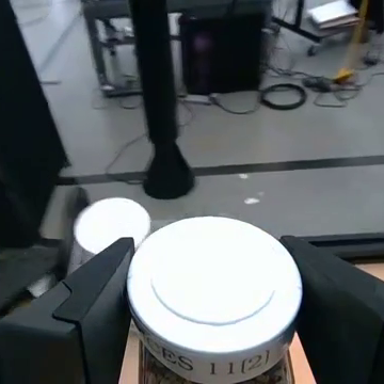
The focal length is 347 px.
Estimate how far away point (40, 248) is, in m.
0.307
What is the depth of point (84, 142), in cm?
199.2
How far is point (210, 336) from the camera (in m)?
0.077
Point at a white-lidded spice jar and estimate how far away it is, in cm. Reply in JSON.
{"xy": [212, 287], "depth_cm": 8.5}
